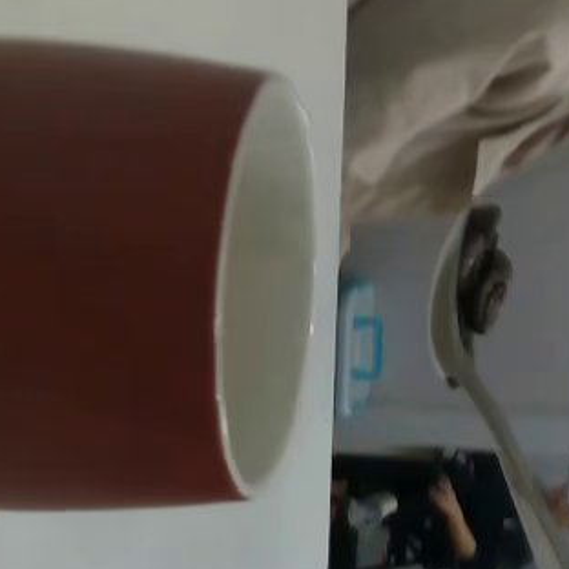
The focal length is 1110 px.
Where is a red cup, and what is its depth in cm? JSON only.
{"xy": [19, 294], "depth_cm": 18.0}
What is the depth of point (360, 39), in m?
0.945
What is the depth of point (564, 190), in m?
1.363
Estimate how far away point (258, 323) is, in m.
0.236
